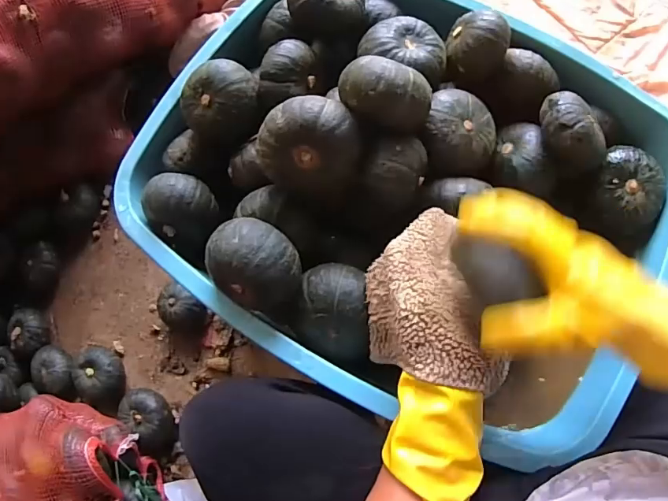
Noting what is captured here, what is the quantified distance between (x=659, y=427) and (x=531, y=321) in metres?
0.300

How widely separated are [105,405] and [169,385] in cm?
12.3

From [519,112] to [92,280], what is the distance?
79.0cm

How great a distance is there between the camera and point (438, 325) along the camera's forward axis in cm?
37.5

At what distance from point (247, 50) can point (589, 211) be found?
454mm

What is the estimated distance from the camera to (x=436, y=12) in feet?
1.739

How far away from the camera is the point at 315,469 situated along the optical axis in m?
0.363

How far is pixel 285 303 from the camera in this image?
463 mm

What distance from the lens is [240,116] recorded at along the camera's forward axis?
49.5 centimetres

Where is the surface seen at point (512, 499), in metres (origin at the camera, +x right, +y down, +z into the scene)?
(0.147, 0.224, 0.366)

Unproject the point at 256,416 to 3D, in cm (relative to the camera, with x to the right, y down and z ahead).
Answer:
(-6.6, 13.5, 37.6)

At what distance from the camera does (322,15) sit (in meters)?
0.506

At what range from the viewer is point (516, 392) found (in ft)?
1.649

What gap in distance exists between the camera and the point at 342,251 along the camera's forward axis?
1.814 ft

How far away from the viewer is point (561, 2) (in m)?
0.833

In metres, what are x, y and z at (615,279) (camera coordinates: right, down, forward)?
(0.206, 0.025, 0.315)
